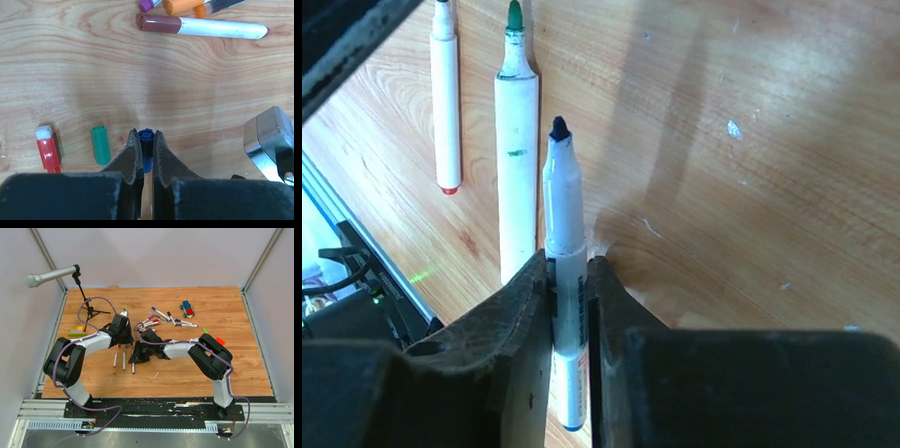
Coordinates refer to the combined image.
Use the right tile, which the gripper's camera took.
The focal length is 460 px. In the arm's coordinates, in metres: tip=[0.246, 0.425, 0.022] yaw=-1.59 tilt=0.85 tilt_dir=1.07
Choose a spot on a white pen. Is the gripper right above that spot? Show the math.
White pen: at (563, 201)
Going straight down, the gripper lands at: (587, 250)
Gap right in the picture ≈ 0.019 m (measured in the arm's xy plane; from this camera angle, the point appears left of the landing spot)
Gap up in the picture ≈ 0.036 m
Picture right, in the arm's axes = (cos(yaw), sin(yaw)) = (cos(-1.59), sin(-1.59)) = (-0.019, -1.000)
Picture up, in the arm's axes = (-sin(yaw), cos(yaw)) = (1.000, -0.019)
Move = gap right × picture right + gap up × picture up = 0.019 × (-0.019, -1.000) + 0.036 × (1.000, -0.019) = (0.036, -0.020) m
Goal = tip + move = (0.246, 0.425) + (0.036, -0.020) = (0.282, 0.405) m
Length of the move = √(0.036² + (-0.020)²) = 0.041 m
Lined up (within 0.02 m)? 0.041 ≥ 0.02, so no
